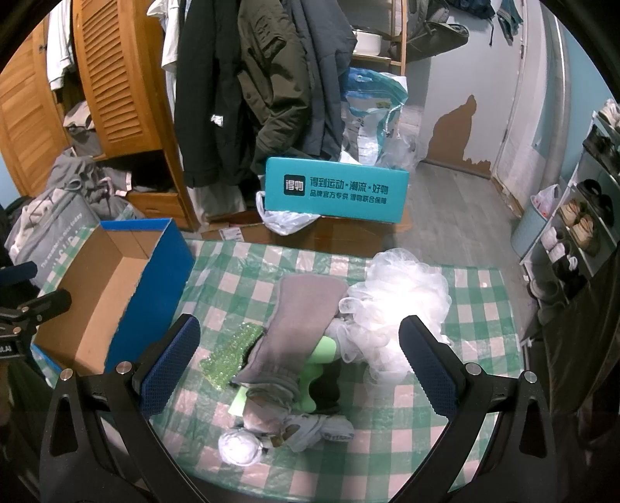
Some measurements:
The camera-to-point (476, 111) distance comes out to 103.8 cm.
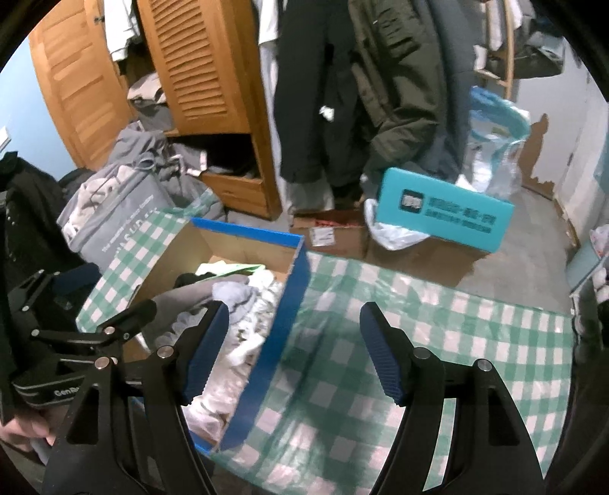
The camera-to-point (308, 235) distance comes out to 79.1 cm.
